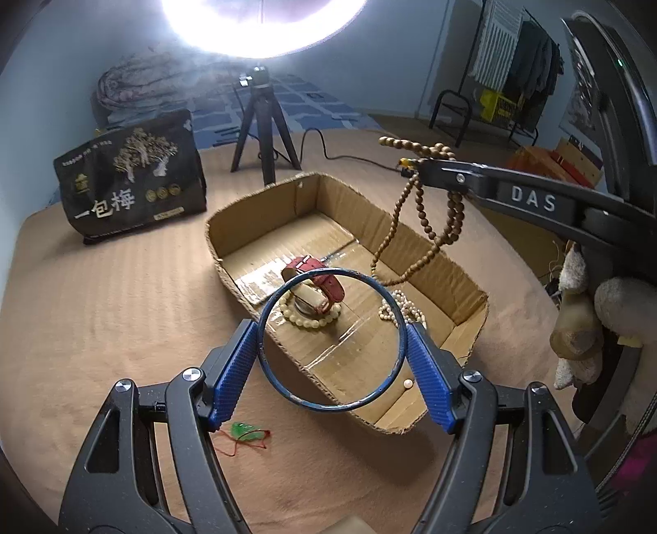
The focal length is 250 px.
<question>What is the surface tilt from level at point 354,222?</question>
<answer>~80°.</answer>
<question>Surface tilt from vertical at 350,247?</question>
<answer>~83°.</answer>
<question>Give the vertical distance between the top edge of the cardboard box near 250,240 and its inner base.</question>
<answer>~2.2 inches.</answer>
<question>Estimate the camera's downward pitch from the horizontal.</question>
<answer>~51°.</answer>
